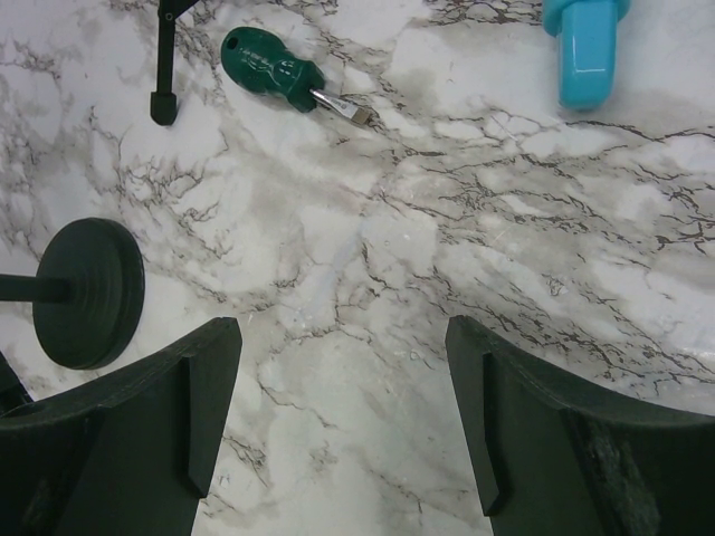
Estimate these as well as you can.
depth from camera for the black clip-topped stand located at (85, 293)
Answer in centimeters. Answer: 29.6
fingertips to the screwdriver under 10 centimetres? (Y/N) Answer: N
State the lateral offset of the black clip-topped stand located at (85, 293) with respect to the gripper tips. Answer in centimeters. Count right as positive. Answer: -18.1
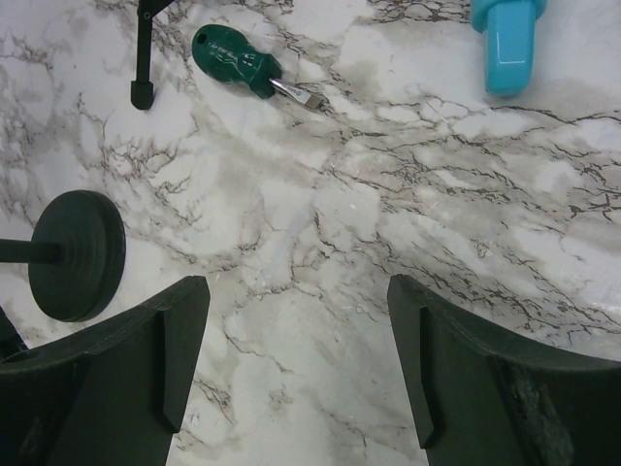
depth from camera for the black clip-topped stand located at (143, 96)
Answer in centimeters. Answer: 29.2
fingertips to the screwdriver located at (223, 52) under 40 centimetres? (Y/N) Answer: Y
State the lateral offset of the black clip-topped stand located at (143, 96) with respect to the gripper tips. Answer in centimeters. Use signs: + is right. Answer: -12.4
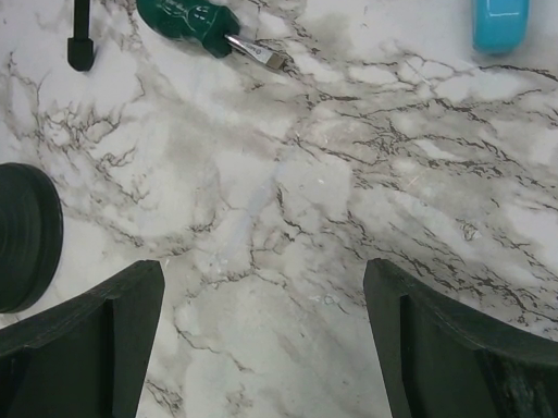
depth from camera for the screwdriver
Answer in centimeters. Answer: 22.9
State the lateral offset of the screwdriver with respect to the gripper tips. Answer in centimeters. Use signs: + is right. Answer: -5.1
